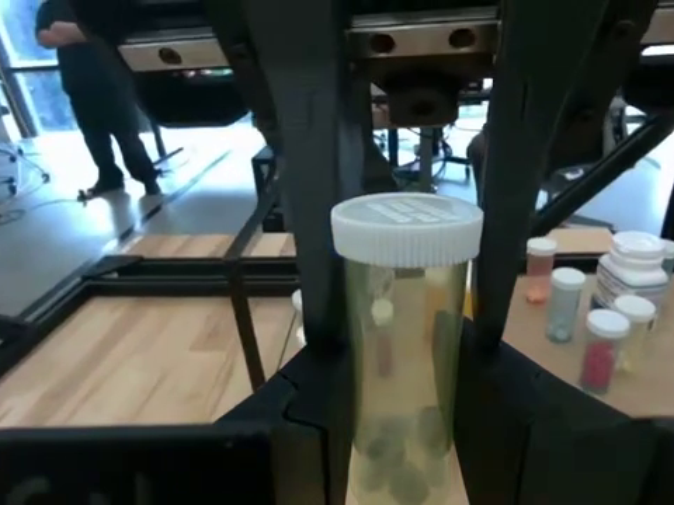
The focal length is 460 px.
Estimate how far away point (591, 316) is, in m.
0.323
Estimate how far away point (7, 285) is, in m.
2.426
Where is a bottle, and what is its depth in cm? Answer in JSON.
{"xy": [566, 279], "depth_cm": 37.0}
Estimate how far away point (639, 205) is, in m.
2.705
